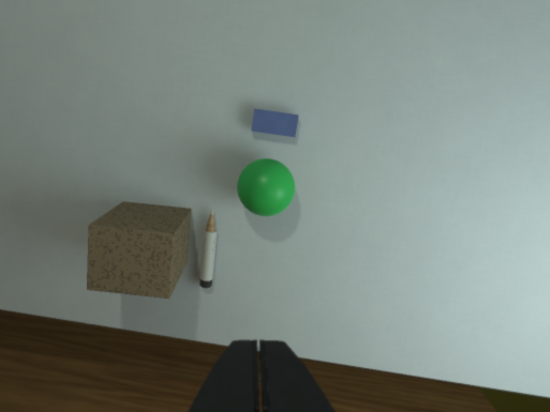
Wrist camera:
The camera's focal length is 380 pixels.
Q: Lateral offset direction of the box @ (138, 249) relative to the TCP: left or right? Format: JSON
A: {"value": "left"}
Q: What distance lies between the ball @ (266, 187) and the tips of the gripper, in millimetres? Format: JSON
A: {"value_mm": 254}
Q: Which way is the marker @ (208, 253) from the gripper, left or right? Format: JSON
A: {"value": "left"}
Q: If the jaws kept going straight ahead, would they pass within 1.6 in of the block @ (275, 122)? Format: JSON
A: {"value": false}
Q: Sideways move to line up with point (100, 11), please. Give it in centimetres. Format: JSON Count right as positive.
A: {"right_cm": -17.7}
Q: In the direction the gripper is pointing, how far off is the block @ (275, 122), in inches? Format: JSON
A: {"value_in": 12.0}
